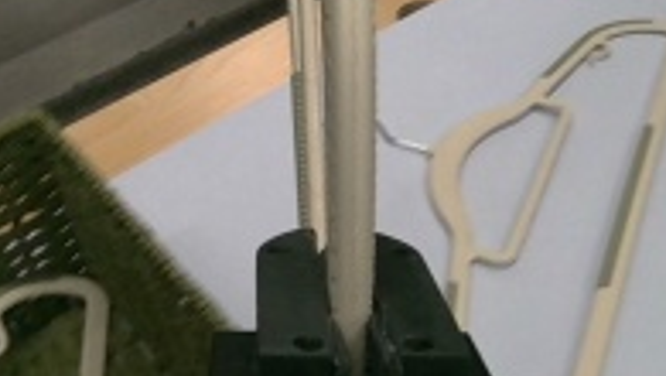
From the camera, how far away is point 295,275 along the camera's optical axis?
0.099 meters

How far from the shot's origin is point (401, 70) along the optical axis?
0.568 metres

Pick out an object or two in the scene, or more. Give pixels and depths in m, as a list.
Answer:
- basket (46, 206): 0.366 m

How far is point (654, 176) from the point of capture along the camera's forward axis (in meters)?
0.485

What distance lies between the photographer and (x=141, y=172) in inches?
19.22

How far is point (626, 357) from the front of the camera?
1.272 ft

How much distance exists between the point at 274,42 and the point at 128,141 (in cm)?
16.1

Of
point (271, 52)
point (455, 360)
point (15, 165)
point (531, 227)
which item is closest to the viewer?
point (455, 360)

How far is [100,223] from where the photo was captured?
33.0 centimetres

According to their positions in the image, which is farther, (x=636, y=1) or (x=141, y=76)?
(x=141, y=76)

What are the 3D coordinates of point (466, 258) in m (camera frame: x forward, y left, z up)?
(0.431, -0.075, -0.041)

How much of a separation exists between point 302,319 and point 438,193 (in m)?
0.388

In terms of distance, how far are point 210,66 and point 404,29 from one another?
15.8 centimetres

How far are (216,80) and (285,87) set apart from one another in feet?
0.231

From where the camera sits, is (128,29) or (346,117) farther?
(128,29)

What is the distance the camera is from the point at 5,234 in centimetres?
35.9

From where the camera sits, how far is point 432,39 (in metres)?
0.595

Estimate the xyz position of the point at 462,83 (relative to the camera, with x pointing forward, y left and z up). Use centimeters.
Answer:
(55.4, -9.1, 7.4)
